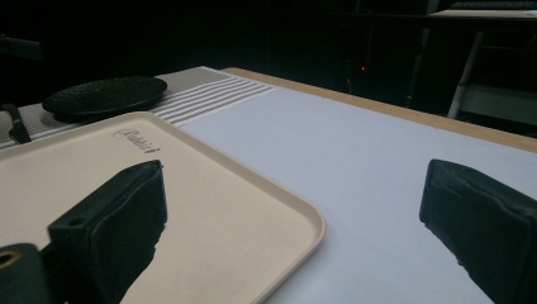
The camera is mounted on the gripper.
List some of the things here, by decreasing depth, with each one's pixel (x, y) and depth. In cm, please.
black plate: [109, 96]; 51.9 cm
striped placemat: [179, 109]; 48.5 cm
beige tray: [231, 234]; 23.3 cm

